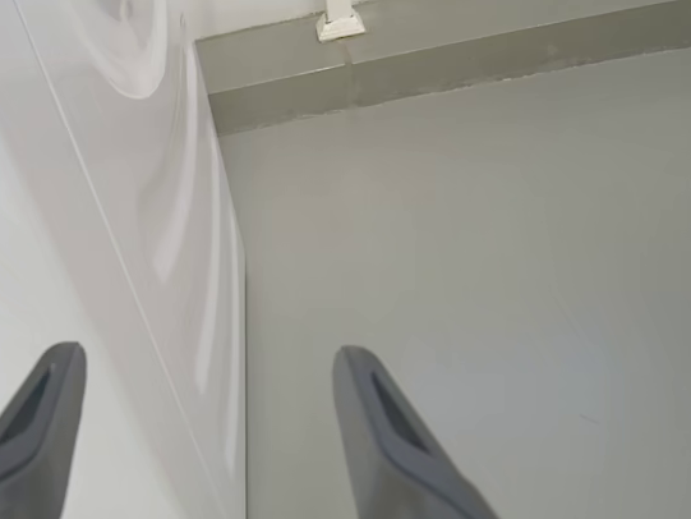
Question: Determine whether the surface at <608, 137> is located at a distance greater than 200 cm from the camera. Yes or no?
Answer: no

Question: What's the distance to the surface at <377, 35> from the camera position? Answer in a sentence.
Answer: The camera sees the surface at <377, 35> at a depth of 94.6 cm.

Question: How far away from the viewer does the surface at <84, 303> sit? Answer in a sentence.
Answer: From where the picture was taken, the surface at <84, 303> is about 20.5 cm away.

Question: Which has the lower depth value, the surface at <637, 324> or the surface at <348, 36>? Answer in a sentence.
Answer: In this photo, of the surface at <637, 324> and the surface at <348, 36>, the one closer to the camera is the surface at <637, 324>.

Question: If you measured straight from the surface at <377, 35> to the surface at <383, 189> with a ruler, what would you get? Answer in a sentence.
Answer: The surface at <377, 35> and the surface at <383, 189> are 28.7 cm apart.

